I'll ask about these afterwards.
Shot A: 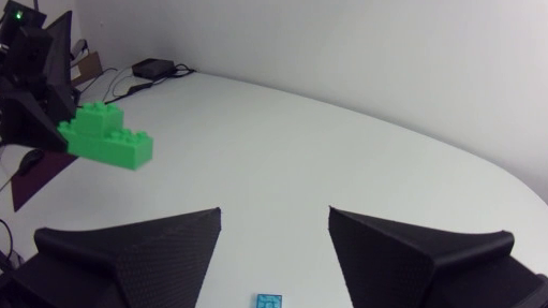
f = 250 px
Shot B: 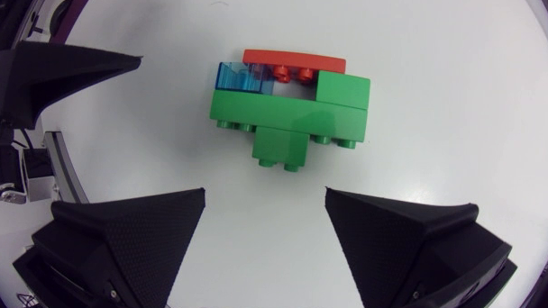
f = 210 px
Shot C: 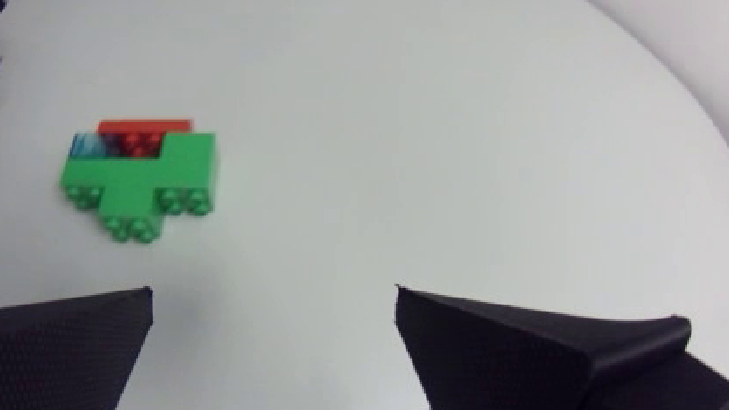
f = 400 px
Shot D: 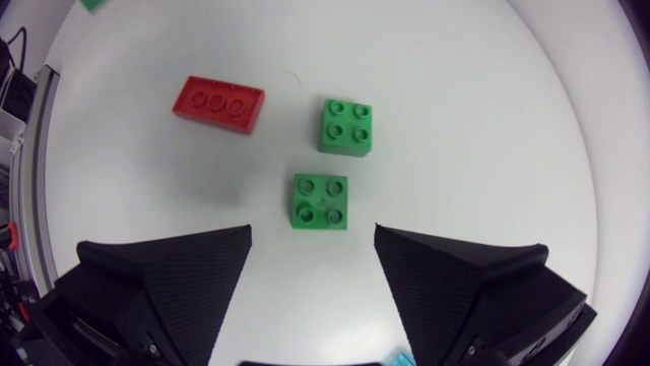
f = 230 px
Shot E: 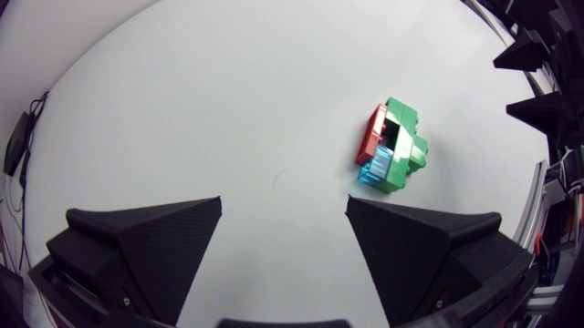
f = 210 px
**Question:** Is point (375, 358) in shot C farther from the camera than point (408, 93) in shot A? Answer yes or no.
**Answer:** No

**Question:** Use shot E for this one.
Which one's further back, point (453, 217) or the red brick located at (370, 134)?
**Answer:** The red brick located at (370, 134)

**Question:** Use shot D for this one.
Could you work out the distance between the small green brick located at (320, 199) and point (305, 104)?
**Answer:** 7 centimetres

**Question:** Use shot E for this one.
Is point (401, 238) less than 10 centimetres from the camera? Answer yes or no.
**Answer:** Yes

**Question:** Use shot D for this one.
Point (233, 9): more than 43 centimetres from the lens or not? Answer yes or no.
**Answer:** No

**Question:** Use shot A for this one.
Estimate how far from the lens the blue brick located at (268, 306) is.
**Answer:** 26 centimetres

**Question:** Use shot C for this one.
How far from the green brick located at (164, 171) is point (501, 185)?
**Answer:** 23 centimetres

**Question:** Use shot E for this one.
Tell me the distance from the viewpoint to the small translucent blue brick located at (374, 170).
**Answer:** 18 centimetres

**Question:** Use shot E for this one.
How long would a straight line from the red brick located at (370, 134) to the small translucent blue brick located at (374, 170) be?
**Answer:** 4 centimetres

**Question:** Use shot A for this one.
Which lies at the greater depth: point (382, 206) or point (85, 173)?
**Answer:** Point (85, 173)

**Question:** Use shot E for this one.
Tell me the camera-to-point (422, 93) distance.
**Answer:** 24 centimetres

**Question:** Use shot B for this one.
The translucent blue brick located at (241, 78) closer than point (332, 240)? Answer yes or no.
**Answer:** Yes

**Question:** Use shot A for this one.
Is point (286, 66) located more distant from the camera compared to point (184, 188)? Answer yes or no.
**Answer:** Yes

